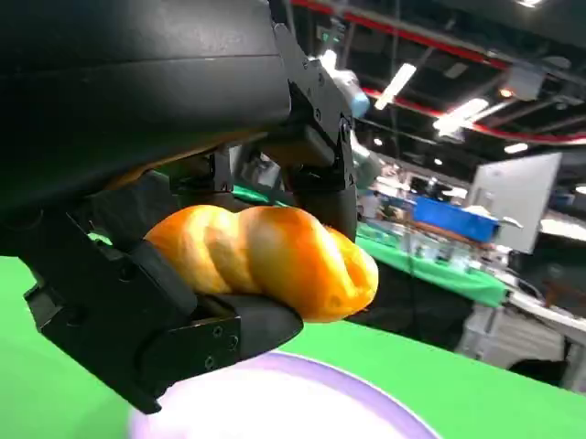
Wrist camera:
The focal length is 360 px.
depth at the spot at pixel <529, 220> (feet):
4
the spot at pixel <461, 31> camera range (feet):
12
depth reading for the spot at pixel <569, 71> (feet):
12
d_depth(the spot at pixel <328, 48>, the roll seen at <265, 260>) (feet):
16
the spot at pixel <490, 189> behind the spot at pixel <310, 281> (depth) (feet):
4
